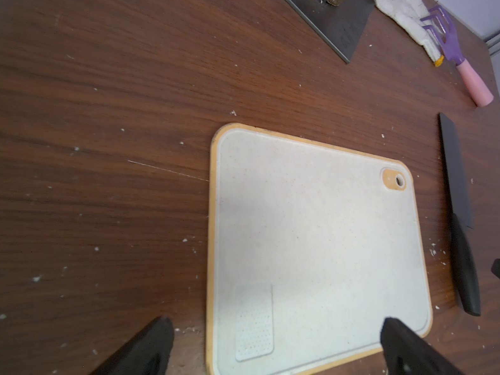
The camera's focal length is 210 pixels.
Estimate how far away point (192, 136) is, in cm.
17.1
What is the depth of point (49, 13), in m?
0.145
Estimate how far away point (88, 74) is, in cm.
14.8
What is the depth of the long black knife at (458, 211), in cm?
30.9
